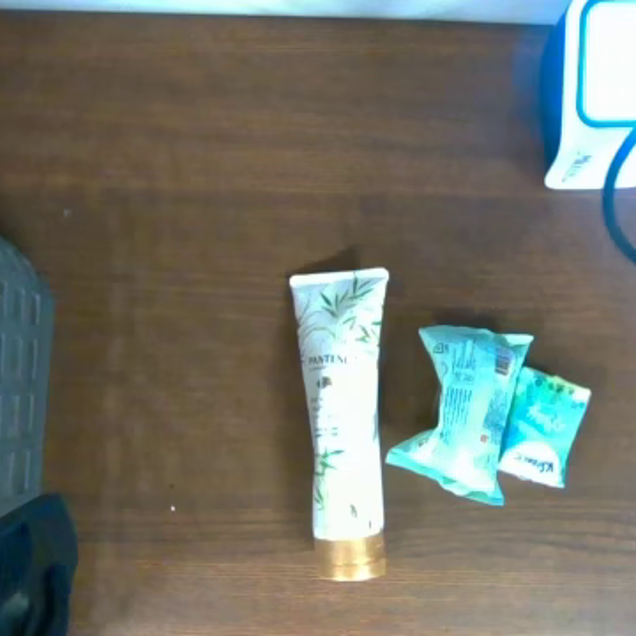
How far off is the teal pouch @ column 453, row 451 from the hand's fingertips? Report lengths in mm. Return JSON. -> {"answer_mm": 300}
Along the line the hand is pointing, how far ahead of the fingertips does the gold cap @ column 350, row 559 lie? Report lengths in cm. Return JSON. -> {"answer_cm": 19.8}
